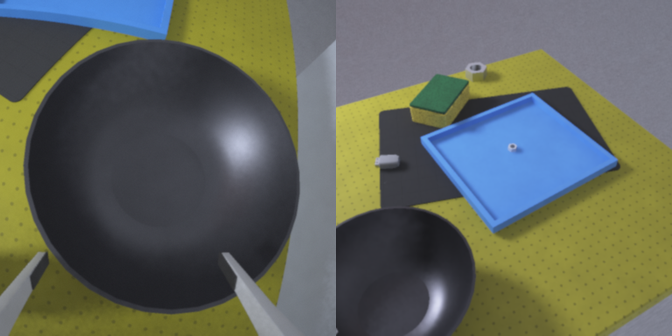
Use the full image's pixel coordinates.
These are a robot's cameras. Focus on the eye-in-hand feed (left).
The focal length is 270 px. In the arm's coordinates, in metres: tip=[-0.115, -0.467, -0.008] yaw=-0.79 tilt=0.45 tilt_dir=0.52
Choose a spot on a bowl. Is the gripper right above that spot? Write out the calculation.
Bowl: at (160, 175)
Going straight down, the gripper lands at: (126, 256)
Offset right in the picture ≈ 0.029 m
Offset up in the picture ≈ 0.065 m
Picture right, in the arm's axes = (cos(yaw), sin(yaw)) = (cos(-0.79), sin(-0.79)) = (0.704, -0.710)
Picture up, in the arm's axes = (-sin(yaw), cos(yaw)) = (0.710, 0.704)
Move = offset right * picture right + offset up * picture up = 0.029 * (0.704, -0.710) + 0.065 * (0.710, 0.704) = (0.067, 0.025) m
Goal = tip + move = (-0.115, -0.467) + (0.067, 0.025) = (-0.048, -0.442) m
Distance to move = sqrt(0.067^2 + 0.025^2) = 0.072 m
Lined up (within 0.02 m)? 0.072 >= 0.02, so no
